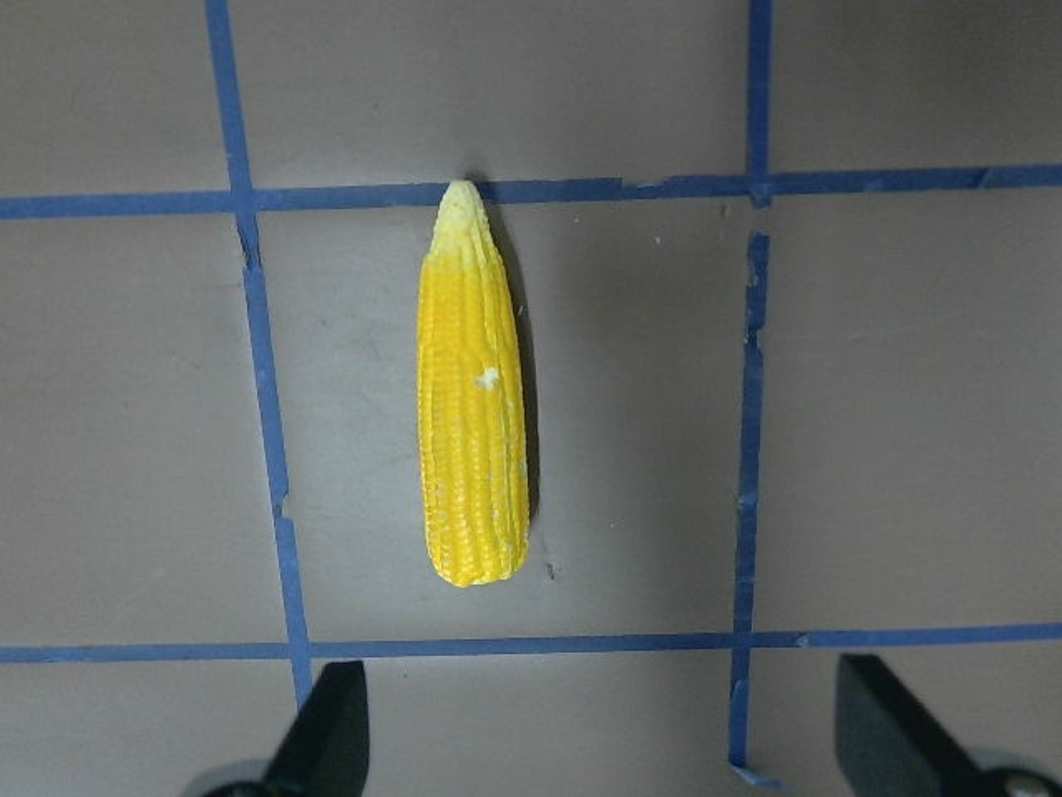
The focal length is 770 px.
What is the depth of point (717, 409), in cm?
37.7
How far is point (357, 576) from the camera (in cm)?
40.4
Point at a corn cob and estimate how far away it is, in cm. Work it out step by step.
Position in the image: (470, 394)
Edges: (456, 181), (481, 584)
Span in pixels = sqrt((481 - 456)**2 + (584 - 181)**2) = 404 px
Actual span ~ 18.3 cm
Distance = focal length * actual span / span in pixels = 770 * 18.3 / 404 = 34.9 cm
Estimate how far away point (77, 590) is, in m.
0.405
